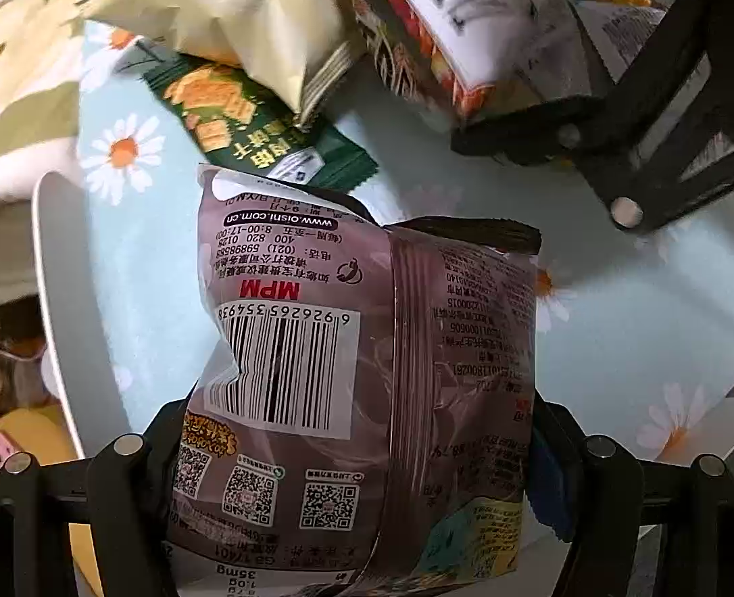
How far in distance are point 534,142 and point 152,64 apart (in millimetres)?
194

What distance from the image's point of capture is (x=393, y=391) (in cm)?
8.2

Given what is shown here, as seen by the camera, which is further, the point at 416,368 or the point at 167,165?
the point at 167,165

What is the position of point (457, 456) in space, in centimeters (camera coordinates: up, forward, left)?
(-3.4, 8.4, -1.9)

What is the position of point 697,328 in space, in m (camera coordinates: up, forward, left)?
(-0.024, 0.190, -0.196)

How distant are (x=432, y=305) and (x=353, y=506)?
0.150ft

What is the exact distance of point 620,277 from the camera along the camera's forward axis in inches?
7.54

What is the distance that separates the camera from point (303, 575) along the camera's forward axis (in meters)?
0.069

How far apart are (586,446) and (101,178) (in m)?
0.215

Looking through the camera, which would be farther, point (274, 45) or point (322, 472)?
point (274, 45)

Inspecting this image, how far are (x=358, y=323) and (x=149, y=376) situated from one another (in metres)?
0.120

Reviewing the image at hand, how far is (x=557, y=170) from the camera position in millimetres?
196

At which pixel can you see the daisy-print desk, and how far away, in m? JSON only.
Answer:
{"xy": [671, 316], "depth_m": 0.190}

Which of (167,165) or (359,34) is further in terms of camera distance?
(167,165)

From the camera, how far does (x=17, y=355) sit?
2.644 feet

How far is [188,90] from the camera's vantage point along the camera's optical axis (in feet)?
0.537

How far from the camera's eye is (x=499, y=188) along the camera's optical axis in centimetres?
19.0

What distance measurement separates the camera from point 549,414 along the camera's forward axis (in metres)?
0.093
